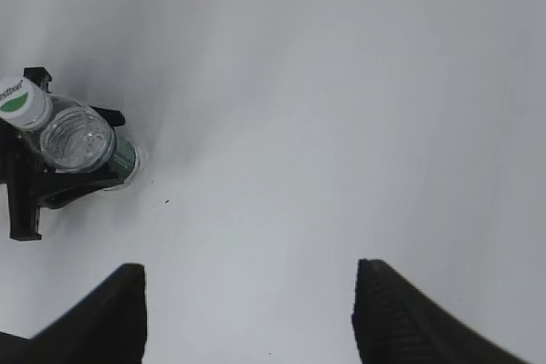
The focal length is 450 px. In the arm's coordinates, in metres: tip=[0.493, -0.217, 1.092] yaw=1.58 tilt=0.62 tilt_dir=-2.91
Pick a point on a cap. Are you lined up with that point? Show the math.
Cap: pixel (19, 102)
Going straight down, the gripper lands at: (295, 284)
Error right in the picture ≈ -0.180 m
Error up in the picture ≈ 0.126 m
Picture right, in the arm's axes = (cos(yaw), sin(yaw)) = (cos(1.58), sin(1.58)) = (-0.009, 1.000)
Picture up, in the arm's axes = (-sin(yaw), cos(yaw)) = (-1.000, -0.009)
Move = error right * picture right + error up * picture up = -0.180 * (-0.009, 1.000) + 0.126 * (-1.000, -0.009) = (-0.124, -0.181) m
New position = tip + move = (0.493, -0.217) + (-0.124, -0.181) = (0.369, -0.398) m
Length of the move = sqrt((-0.124)^2 + (-0.181)^2) = 0.219 m
Lined up (within 0.02 m)? 0.219 >= 0.02, so no
